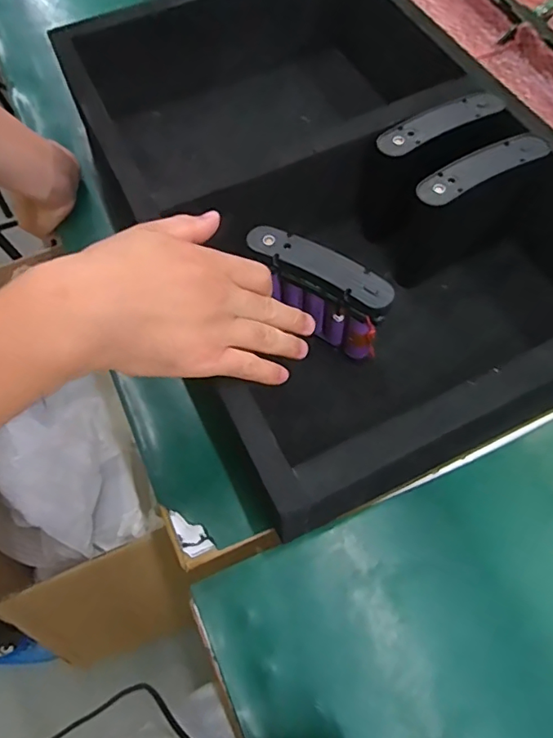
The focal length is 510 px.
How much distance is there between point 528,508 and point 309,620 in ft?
0.64

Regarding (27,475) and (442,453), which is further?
(27,475)

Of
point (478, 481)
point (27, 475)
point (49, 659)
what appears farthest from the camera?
point (49, 659)

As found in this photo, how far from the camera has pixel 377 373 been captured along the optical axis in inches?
17.85

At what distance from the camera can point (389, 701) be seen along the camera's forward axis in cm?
35.5

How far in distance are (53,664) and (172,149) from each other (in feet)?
3.23

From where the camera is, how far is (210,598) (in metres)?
0.39

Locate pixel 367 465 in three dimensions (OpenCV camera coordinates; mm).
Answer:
(56, 60, 312)

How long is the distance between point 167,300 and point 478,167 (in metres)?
0.29

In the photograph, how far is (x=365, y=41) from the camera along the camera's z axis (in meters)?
0.60

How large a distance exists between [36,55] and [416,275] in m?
0.61

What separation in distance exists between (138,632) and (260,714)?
71.2 cm

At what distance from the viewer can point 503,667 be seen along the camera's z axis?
365 millimetres

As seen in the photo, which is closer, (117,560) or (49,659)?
(117,560)

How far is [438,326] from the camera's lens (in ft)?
1.59

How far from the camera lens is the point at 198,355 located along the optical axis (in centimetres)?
30.5

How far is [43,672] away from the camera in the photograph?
3.211 ft

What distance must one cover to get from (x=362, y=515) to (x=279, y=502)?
5.19 inches

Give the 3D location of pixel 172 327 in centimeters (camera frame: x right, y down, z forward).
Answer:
(-6.0, -2.4, 29.3)

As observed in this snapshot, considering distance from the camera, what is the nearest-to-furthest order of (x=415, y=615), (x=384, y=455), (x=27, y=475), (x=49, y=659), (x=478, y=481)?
(x=384, y=455) < (x=415, y=615) < (x=478, y=481) < (x=27, y=475) < (x=49, y=659)

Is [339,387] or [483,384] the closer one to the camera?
[483,384]

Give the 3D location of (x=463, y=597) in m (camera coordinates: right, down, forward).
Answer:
(0.143, 0.175, 0.385)

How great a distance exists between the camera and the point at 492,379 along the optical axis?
33.9cm
